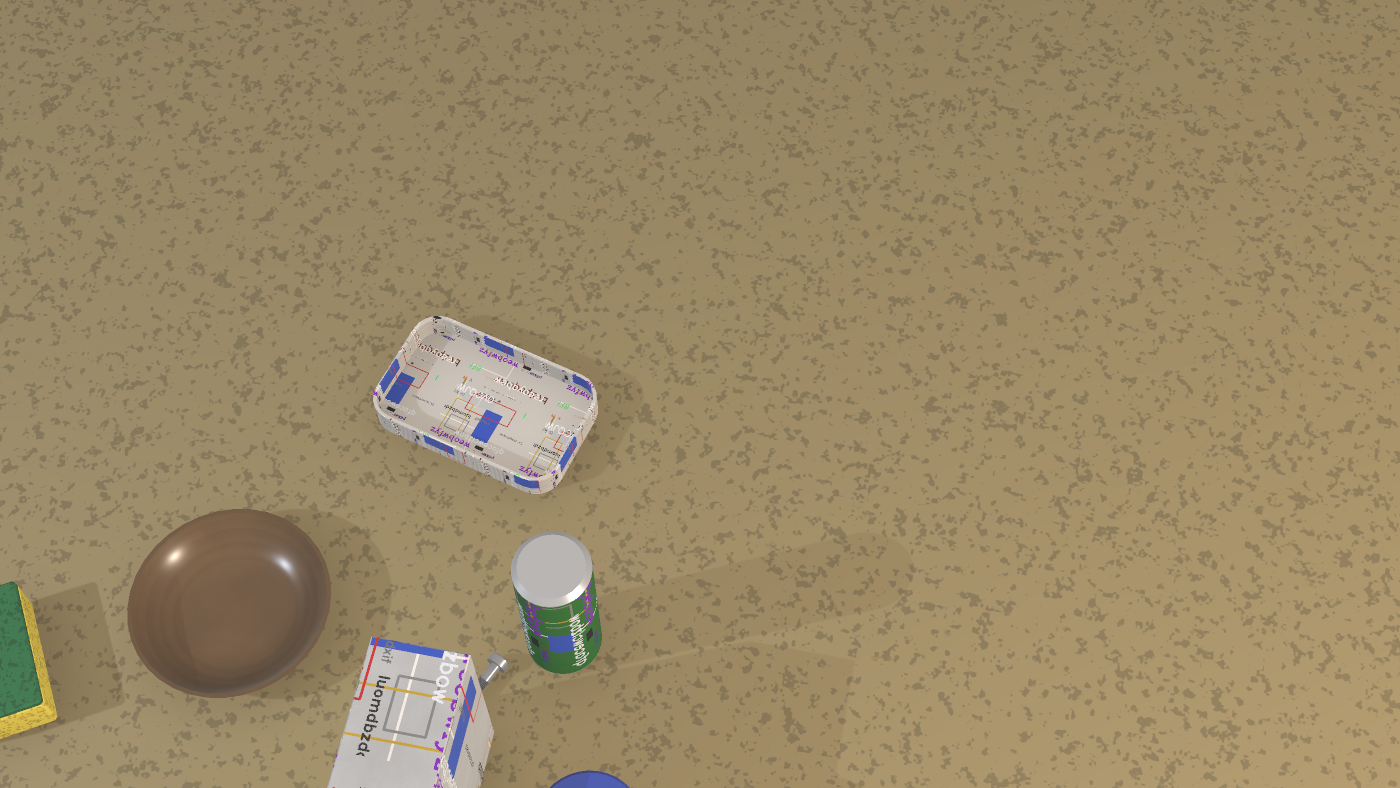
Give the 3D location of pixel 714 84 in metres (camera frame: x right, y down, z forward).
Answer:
(0.012, -0.256, 1.599)

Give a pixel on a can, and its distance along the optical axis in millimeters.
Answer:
(557,601), 1241 millimeters

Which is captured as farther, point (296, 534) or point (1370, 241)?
point (1370, 241)

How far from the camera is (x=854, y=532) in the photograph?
4.619ft

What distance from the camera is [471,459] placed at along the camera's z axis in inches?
55.86

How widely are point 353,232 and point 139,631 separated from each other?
1.198 feet

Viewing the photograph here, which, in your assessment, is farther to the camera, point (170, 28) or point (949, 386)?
point (170, 28)

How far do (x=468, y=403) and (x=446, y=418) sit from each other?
0.020 meters

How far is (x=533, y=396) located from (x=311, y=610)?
231 millimetres

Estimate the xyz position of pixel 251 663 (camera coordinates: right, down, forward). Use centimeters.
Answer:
(-31.5, 18.9, 135.7)

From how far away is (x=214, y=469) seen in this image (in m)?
1.434

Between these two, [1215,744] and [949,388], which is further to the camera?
[949,388]

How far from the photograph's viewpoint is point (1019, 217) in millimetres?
1536

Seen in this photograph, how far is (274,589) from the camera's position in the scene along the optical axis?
138.4cm

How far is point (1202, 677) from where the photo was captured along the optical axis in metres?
1.354

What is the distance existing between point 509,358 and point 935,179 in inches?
14.70

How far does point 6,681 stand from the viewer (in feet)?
4.314

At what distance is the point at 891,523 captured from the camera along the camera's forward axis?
4.630 ft

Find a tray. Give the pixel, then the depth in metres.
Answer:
(486, 404), 1.455 metres
